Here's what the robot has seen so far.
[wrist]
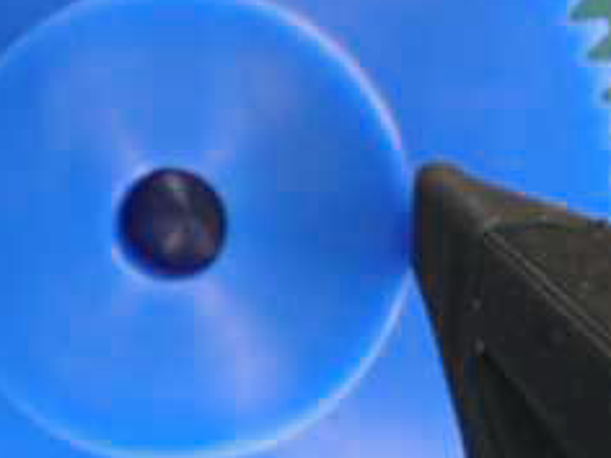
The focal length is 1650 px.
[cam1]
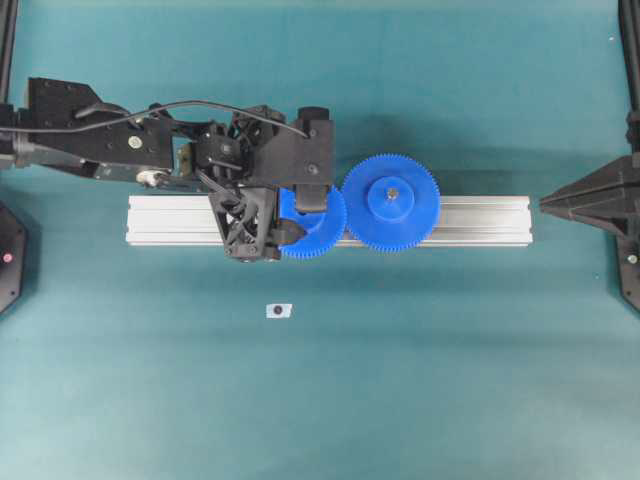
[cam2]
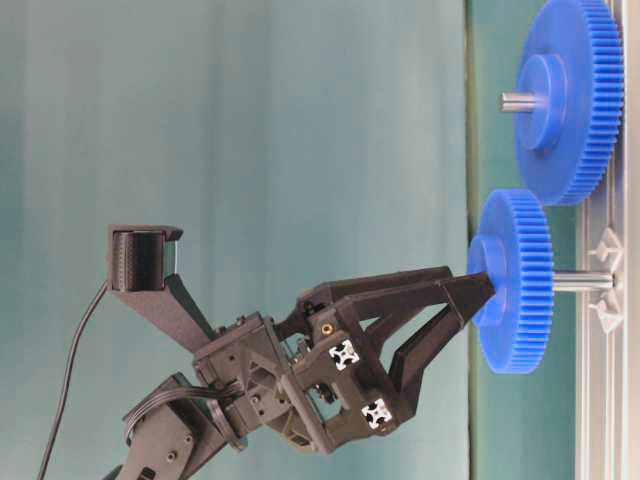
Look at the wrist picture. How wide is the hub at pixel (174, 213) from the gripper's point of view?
1.1 cm.
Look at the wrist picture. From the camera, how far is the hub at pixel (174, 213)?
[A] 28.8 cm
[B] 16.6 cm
B
